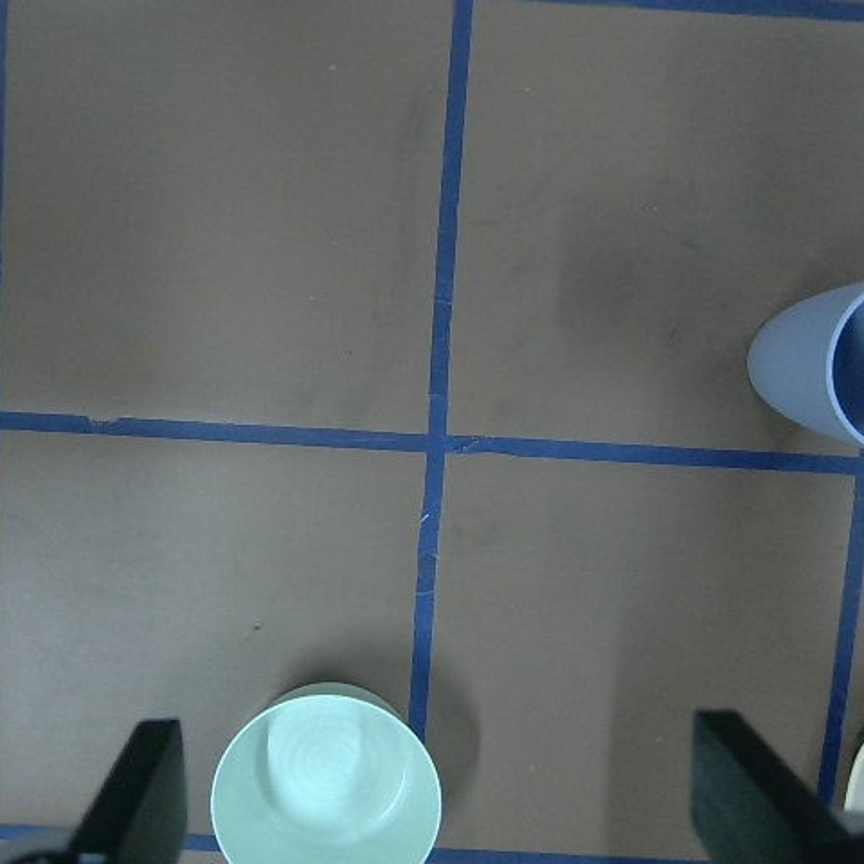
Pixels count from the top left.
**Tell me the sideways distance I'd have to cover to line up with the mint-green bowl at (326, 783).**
38 mm to the left.

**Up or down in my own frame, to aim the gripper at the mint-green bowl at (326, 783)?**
Down.

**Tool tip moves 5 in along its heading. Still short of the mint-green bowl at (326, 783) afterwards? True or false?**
true

